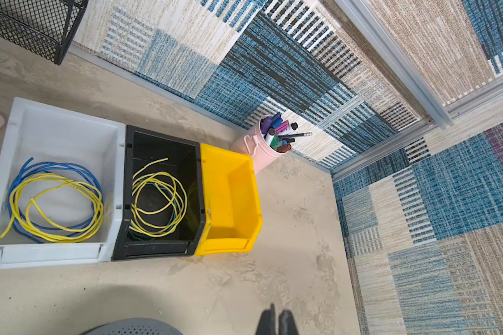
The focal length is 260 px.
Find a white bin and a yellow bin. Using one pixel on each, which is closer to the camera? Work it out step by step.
White bin: pixel (54, 112), depth ~ 34.0 cm
Yellow bin: pixel (231, 193), depth ~ 58.0 cm
Depths: 34.0 < 58.0
Closer: white bin
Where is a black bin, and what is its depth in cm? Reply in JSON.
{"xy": [163, 145], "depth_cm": 44.6}
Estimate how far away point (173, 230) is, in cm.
44.8
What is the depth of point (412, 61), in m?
0.595
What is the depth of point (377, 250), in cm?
80.3
